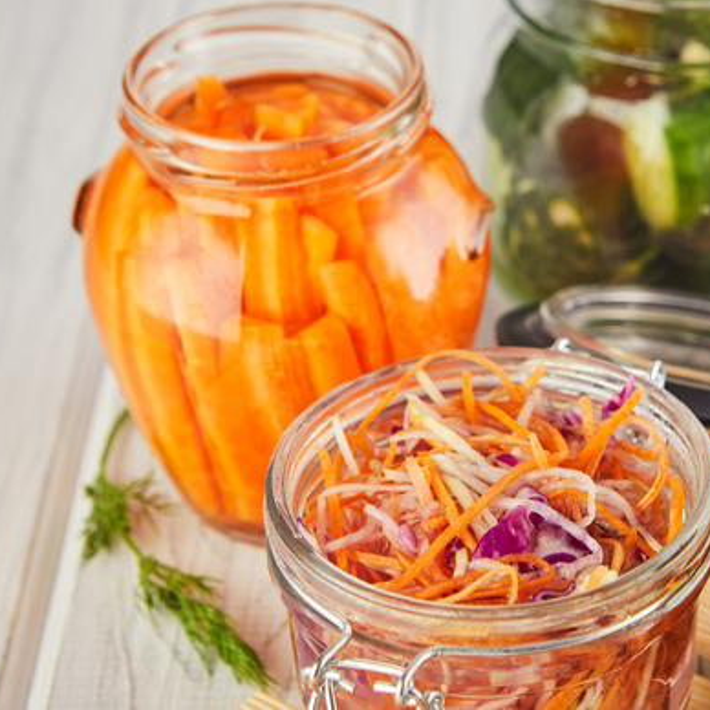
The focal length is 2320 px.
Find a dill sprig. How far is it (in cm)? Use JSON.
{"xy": [161, 575], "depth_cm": 57.9}
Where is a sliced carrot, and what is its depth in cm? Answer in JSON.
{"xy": [165, 388], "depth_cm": 56.1}
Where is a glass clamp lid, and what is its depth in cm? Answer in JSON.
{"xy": [652, 339], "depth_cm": 62.7}
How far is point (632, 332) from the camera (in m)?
0.629
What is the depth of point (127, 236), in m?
0.555
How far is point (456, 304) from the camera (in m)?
0.573
